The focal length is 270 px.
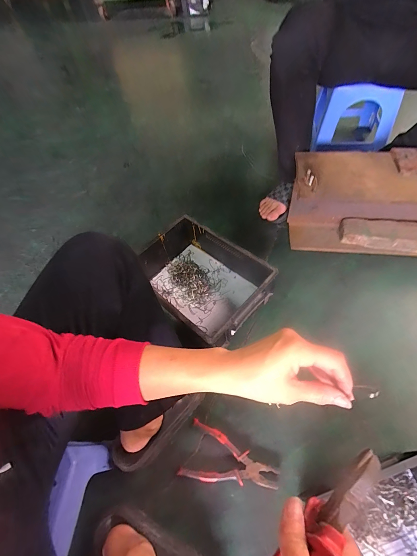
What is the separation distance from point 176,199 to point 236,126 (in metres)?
0.608

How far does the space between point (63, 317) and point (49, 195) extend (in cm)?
89.6

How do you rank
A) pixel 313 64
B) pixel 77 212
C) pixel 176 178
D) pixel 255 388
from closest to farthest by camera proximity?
pixel 255 388 < pixel 313 64 < pixel 77 212 < pixel 176 178

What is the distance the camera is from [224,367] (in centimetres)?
27.1

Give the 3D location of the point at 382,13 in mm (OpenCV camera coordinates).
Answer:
(458, -696, 715)

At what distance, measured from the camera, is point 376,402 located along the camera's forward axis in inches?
23.44

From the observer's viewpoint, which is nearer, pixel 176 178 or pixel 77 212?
pixel 77 212

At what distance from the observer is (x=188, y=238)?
0.850m

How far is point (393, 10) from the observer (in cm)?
70.8

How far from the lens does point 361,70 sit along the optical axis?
2.737 feet

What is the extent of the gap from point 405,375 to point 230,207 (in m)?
0.709

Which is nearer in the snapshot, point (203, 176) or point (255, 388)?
point (255, 388)

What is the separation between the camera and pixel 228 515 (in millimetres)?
518

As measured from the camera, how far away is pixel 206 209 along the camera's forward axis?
1008mm

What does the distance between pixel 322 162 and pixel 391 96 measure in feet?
1.302

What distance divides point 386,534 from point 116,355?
58.5 centimetres

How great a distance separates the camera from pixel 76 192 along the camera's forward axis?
109.0 cm

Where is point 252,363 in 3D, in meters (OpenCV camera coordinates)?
(0.043, 0.084, 0.264)

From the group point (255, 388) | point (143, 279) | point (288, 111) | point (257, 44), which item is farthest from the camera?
point (257, 44)

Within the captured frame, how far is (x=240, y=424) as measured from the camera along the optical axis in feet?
1.948

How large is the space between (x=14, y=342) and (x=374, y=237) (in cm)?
85.9

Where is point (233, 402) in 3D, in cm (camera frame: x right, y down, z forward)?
(5.7, 28.4, 62.0)

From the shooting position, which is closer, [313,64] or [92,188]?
[313,64]
